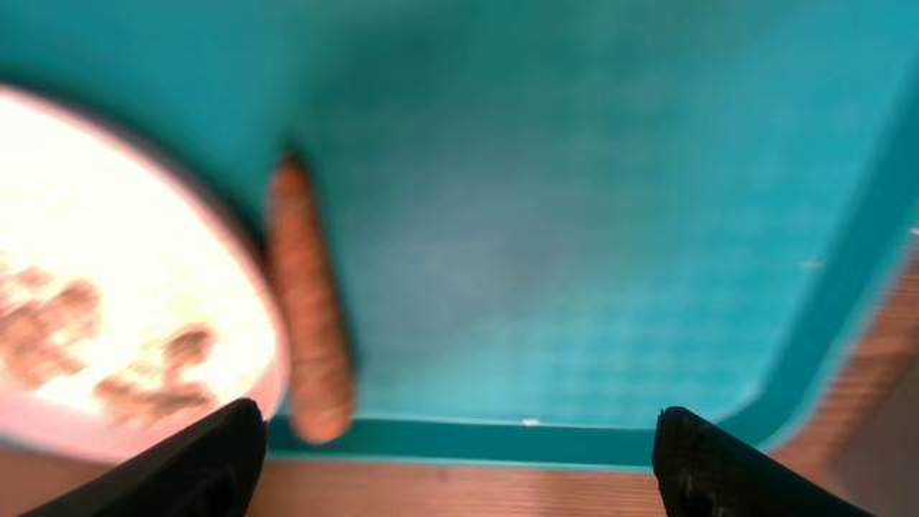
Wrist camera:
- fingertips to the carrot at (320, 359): 11 centimeters
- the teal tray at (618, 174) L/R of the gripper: right
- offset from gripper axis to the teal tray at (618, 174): right 5 centimeters, up 3 centimeters
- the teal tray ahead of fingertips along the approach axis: 8 centimeters
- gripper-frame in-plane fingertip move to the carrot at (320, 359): left 5 centimeters, down 4 centimeters
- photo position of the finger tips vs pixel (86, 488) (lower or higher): higher
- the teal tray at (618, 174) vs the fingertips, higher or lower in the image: higher
